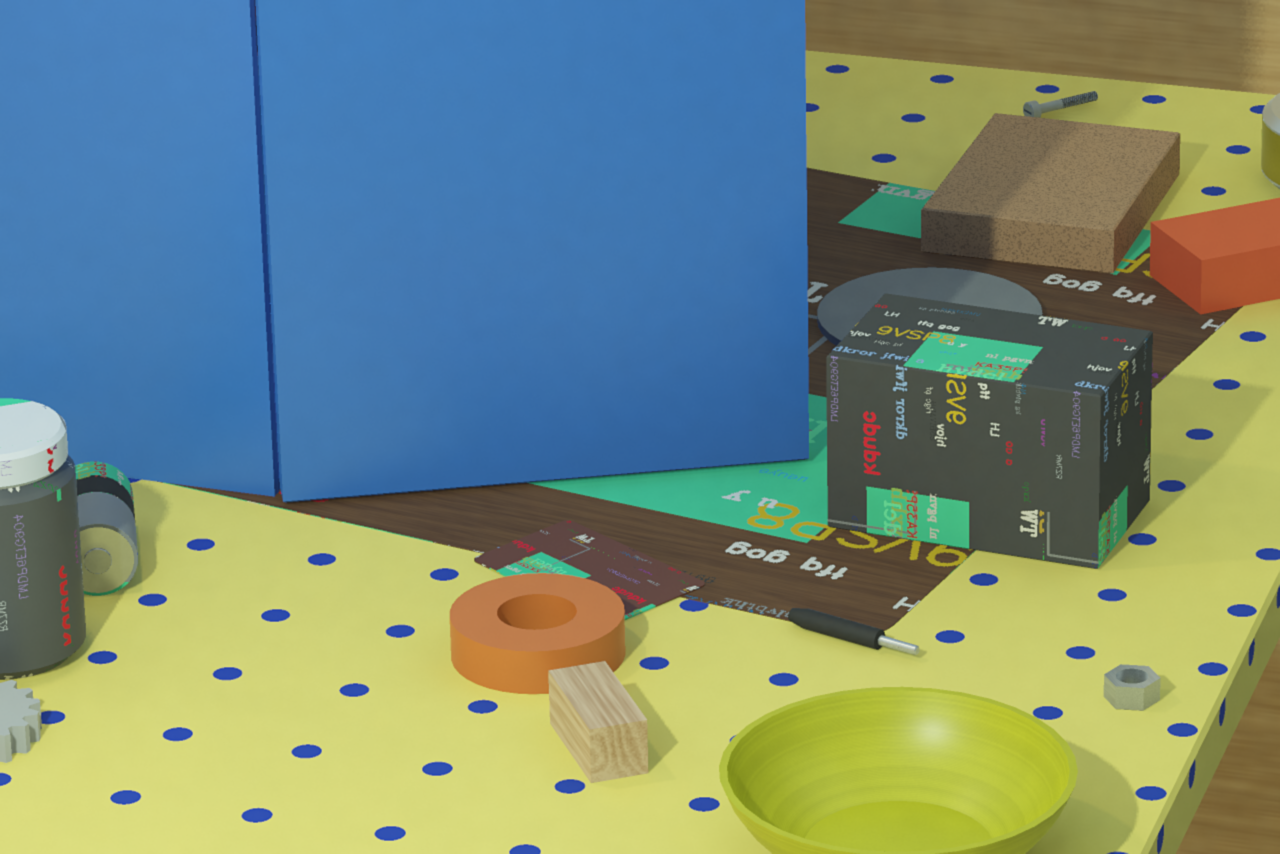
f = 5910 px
<question>Of the bolt located at column 1057, row 104 and the plug located at column 847, row 630, which lies nearer to the camera?
a. the bolt b. the plug</question>
<answer>b</answer>
<question>Measure how far the plug located at column 847, row 630 and the spot at column 790, row 836 are from each other.
a. 0.5m b. 0.2m c. 0.3m</question>
<answer>b</answer>
<question>how far away is the box located at column 989, row 430 from the camera in this shot
a. 3.9m b. 6.4m c. 2.4m</question>
<answer>c</answer>
<question>Along the viewing direction, how far away is the spot at column 790, row 836?
a. 1.4m b. 5.4m c. 2.1m d. 3.4m</question>
<answer>c</answer>
<question>Need the camera-distance difference: the spot at column 814, row 152 minus the spot at column 291, row 236. Roughly is fine.</question>
<answer>0.4m</answer>
<question>How far is the spot at column 1028, row 70 beyond the spot at column 1232, row 219 as seen from the camera? Roughly is fine.</question>
<answer>0.4m</answer>
<question>Quick one: depth of the spot at column 6, row 391?
a. 1.6m b. 1.0m c. 2.5m d. 4.0m</question>
<answer>c</answer>
<question>How far does the spot at column 727, row 273 lie from the point of view of this shot?
a. 1.7m b. 1.2m c. 3.6m d. 2.5m</question>
<answer>d</answer>
